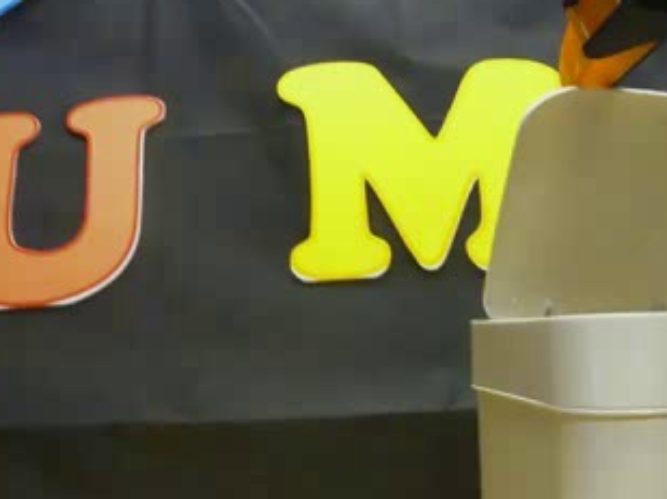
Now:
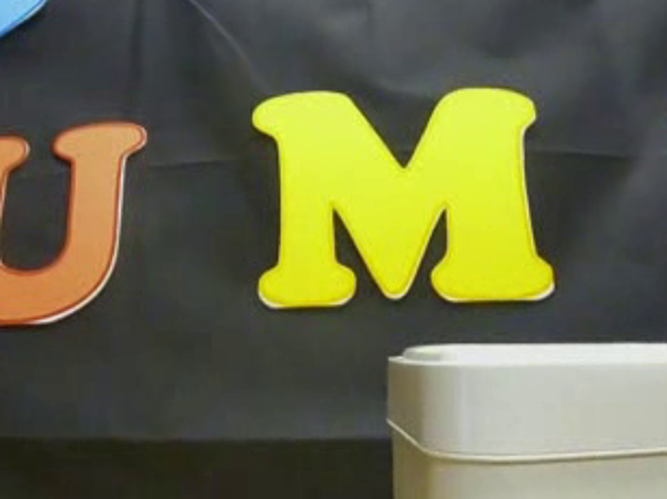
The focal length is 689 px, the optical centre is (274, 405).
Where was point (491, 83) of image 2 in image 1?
[516, 54]
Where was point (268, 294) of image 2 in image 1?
[301, 268]
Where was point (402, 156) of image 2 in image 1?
[432, 126]
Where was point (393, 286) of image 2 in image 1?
[429, 256]
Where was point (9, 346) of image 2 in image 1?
[27, 331]
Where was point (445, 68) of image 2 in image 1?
[470, 39]
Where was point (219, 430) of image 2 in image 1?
[256, 411]
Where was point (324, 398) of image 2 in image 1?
[364, 373]
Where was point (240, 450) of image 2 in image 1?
[279, 431]
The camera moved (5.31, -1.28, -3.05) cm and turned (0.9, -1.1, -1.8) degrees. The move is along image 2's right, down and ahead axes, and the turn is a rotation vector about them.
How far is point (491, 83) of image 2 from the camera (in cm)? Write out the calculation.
Match in image 1: (516, 54)
Lens distortion: too large to triangulate
Estimated depth: about 72.2 cm
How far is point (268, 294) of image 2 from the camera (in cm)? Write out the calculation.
Match in image 1: (301, 268)
Lens distortion: too large to triangulate
Estimated depth: about 72.9 cm
